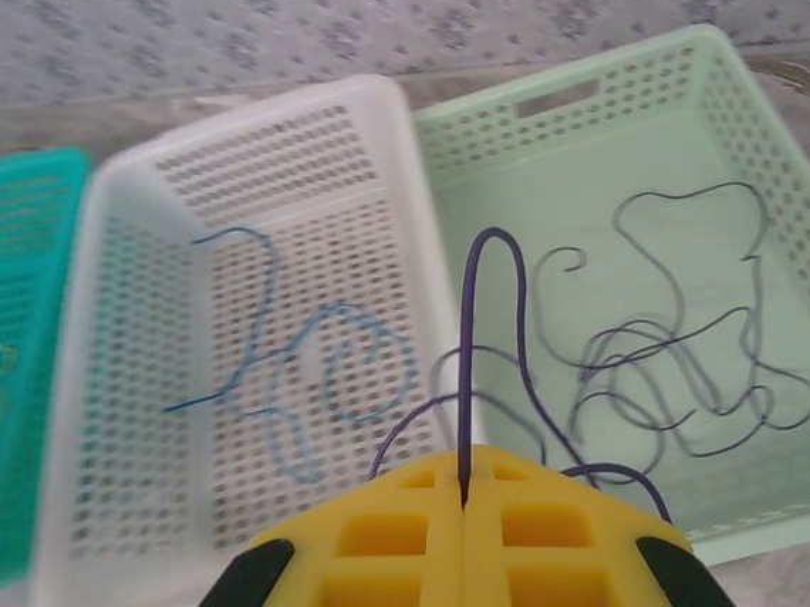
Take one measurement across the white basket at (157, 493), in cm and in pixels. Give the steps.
Actual size ~ 25.2 cm
Edge pixels: (65, 326), (428, 365)
Size in the image = sqrt((428 - 65)**2 + (365 - 326)**2) = 365 px
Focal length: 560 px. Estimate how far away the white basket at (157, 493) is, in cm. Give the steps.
Depth = focal length * actual size / size in the image = 560 * 25.2 / 365 = 38.7 cm
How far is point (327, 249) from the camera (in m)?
0.483
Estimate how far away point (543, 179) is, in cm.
47.2
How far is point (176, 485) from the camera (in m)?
0.399
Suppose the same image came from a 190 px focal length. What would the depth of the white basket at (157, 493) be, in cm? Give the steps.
Depth = focal length * actual size / size in the image = 190 * 25.2 / 365 = 13.1 cm
